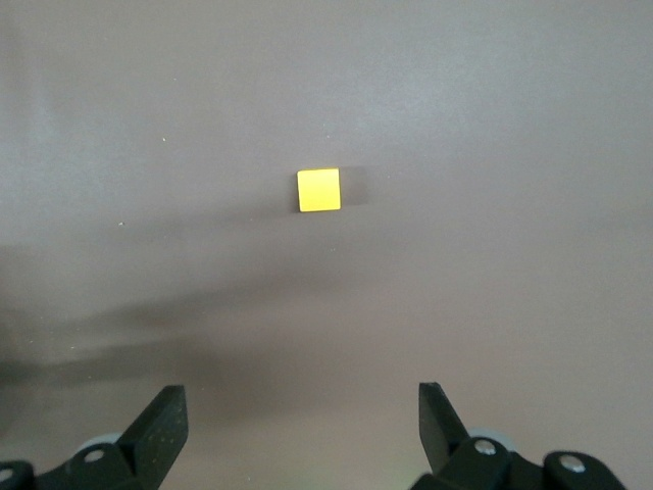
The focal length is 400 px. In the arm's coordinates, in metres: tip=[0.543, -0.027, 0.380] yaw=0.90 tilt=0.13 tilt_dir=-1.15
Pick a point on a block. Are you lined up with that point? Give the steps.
Block: pixel (318, 190)
Going straight down, the gripper lands at: (335, 225)
Error right in the image ~ -0.019 m
Error up in the image ~ 0.051 m
Image right, in the arm's axes = (cos(yaw), sin(yaw)) = (cos(0.90), sin(0.90)) = (0.622, 0.783)
Image up, in the arm's axes = (-sin(yaw), cos(yaw)) = (-0.783, 0.622)
Move = error right * image right + error up * image up = -0.019 * (0.622, 0.783) + 0.051 * (-0.783, 0.622) = (-0.052, 0.017) m
Goal = tip + move = (0.543, -0.027) + (-0.052, 0.017) = (0.491, -0.010) m
Distance to move = sqrt((-0.052)**2 + 0.017**2) = 0.055 m
Lined up (within 0.02 m)? 0.055 >= 0.02, so no
